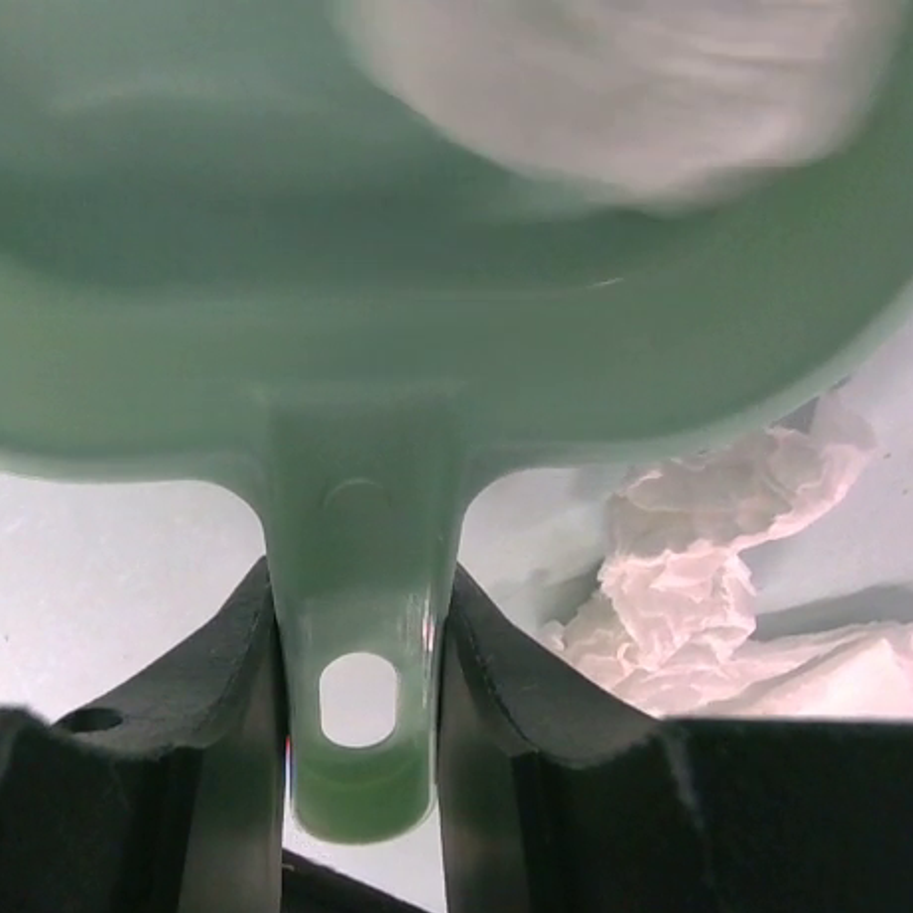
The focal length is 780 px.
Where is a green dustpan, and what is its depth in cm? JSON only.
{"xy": [112, 239], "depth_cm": 10.7}
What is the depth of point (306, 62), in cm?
9.7
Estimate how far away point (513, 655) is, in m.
0.093
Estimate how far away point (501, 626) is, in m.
0.103
